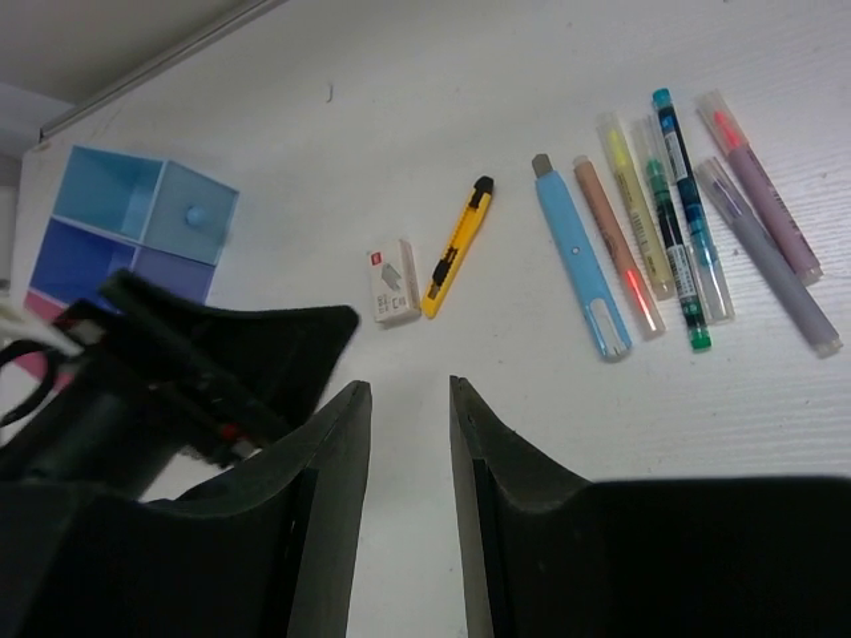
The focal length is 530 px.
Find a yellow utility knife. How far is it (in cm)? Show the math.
Pixel: (474, 213)
Endpoints: (425, 314), (490, 179)
Span in the image = sqrt((490 - 425)^2 + (314 - 179)^2) = 150 px
Actual span ≈ 10.2 cm
Depth = focal length * actual span / span in the image = 530 * 10.2 / 150 = 36.0 cm
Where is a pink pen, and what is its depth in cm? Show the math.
Pixel: (725, 129)
Endpoints: (704, 94), (813, 281)
Span in the image = sqrt((813 - 704)^2 + (281 - 94)^2) = 216 px
Actual span ≈ 12.1 cm
Depth = focal length * actual span / span in the image = 530 * 12.1 / 216 = 29.7 cm
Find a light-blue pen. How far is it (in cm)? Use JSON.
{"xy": [601, 313], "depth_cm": 30.3}
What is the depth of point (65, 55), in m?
0.64
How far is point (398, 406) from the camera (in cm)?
37.1
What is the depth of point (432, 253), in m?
0.38
